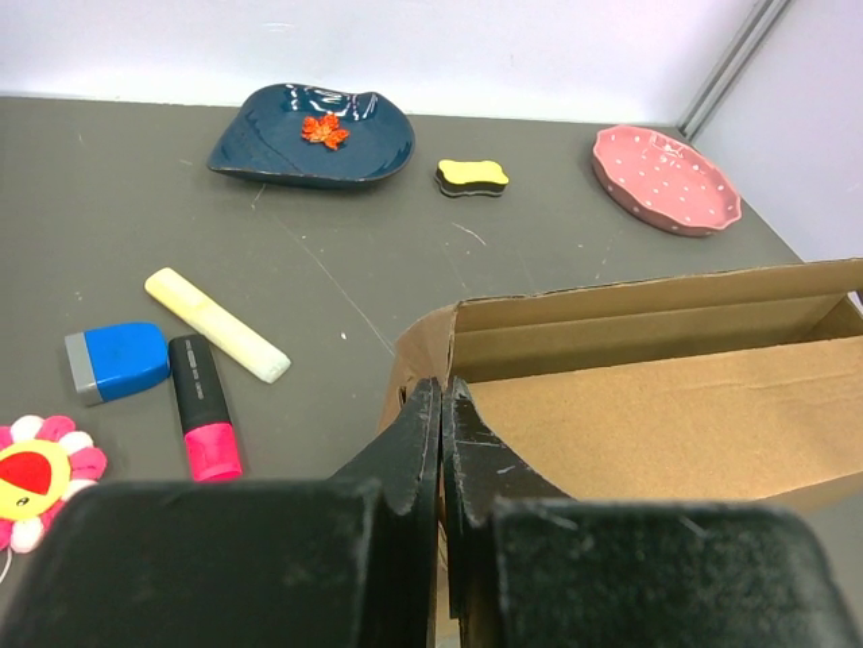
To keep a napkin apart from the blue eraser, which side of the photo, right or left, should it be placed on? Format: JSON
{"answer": "right"}

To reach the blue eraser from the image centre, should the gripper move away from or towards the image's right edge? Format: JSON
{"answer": "away from"}

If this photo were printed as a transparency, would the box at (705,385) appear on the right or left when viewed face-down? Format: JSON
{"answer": "left"}

